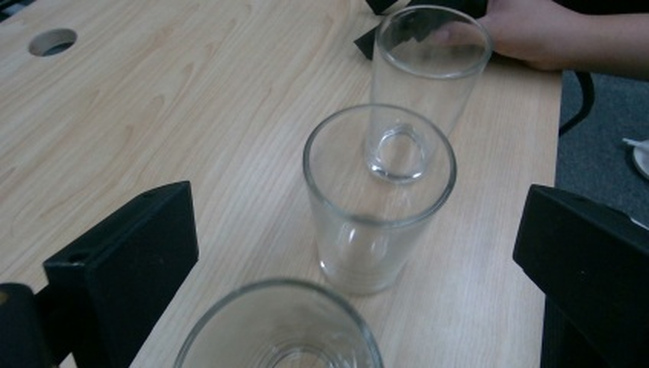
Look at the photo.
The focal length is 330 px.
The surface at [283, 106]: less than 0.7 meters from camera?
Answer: Yes.
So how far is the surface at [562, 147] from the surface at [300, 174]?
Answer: 1.077 meters.
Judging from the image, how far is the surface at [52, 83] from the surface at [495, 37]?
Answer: 0.427 meters.
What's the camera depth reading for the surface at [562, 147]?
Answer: 1.025 meters.
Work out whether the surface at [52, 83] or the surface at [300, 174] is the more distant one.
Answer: The surface at [52, 83].
